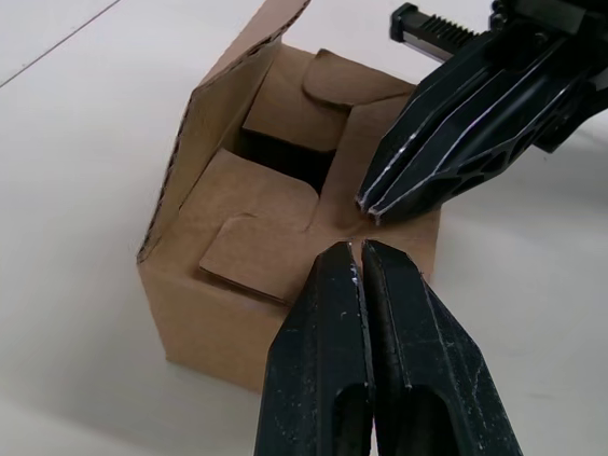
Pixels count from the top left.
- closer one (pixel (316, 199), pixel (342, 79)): pixel (316, 199)
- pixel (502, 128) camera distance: 0.107 meters
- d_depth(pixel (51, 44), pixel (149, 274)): 0.151 meters
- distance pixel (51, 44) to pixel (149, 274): 0.223 meters
